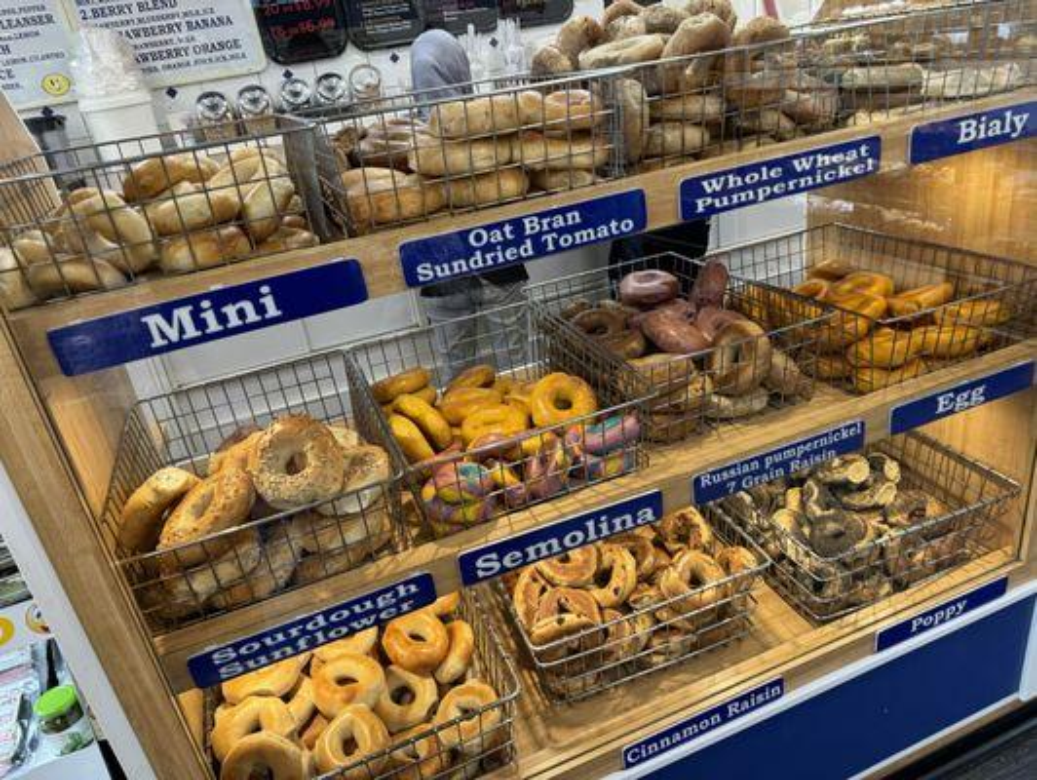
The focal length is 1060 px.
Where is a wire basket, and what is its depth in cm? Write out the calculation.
Pixel: (468, 145)
Opposite edges: (324, 168), (613, 125)
Apparent span = sqrt((613 - 324)^2 + (168 - 125)^2) = 292 px
Real span ≈ 34.4 cm
Depth = focal length * real span / apparent span = 1060 * 34.4 / 292 = 124.9 cm
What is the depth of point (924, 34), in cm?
157.6
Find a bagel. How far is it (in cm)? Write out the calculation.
Pixel: (560, 151)
Opposite edges: (511, 151), (609, 151)
Apparent span = 609 - 511 = 98 px
Real span ≈ 11.6 cm
Depth = focal length * real span / apparent span = 1060 * 11.6 / 98 = 125.5 cm
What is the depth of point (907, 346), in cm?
162.3
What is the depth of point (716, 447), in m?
1.504
